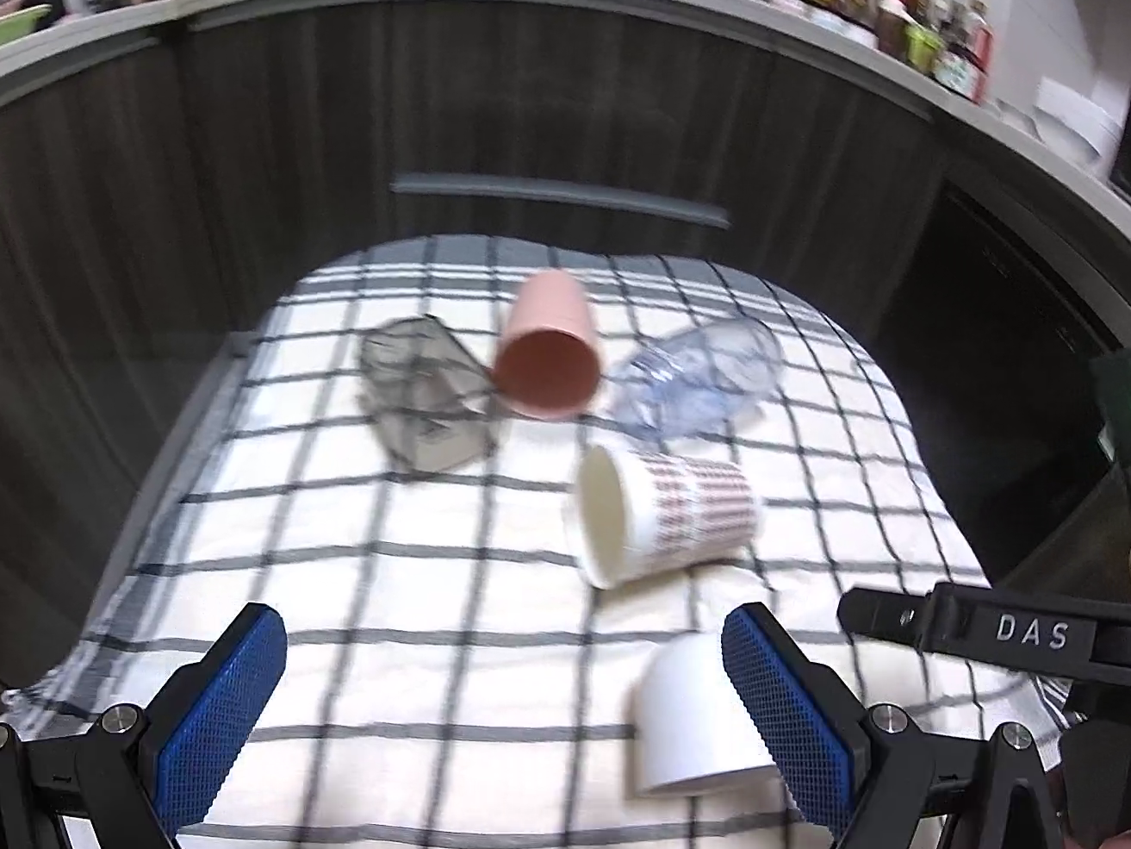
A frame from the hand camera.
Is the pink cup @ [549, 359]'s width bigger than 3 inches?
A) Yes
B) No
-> B
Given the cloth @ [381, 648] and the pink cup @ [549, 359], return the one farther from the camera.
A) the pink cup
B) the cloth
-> A
